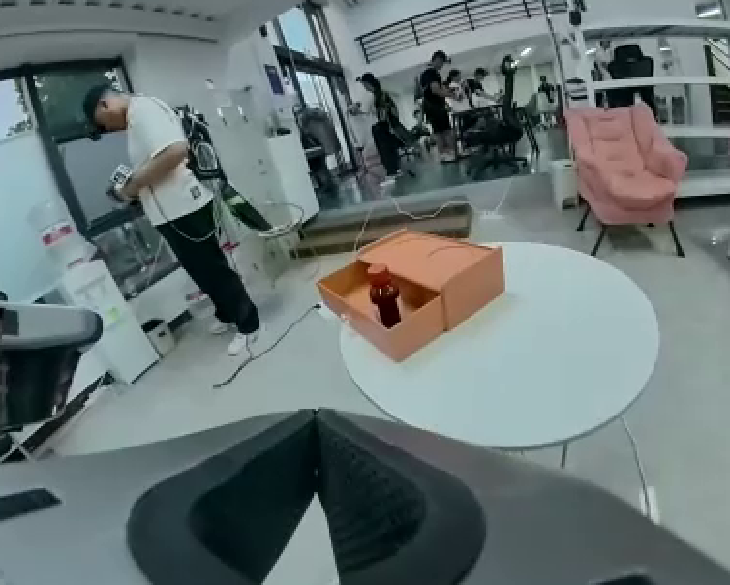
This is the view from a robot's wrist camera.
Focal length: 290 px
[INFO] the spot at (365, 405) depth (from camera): 1.2 m
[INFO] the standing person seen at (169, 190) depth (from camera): 1.3 m
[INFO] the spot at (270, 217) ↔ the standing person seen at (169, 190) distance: 1.6 m
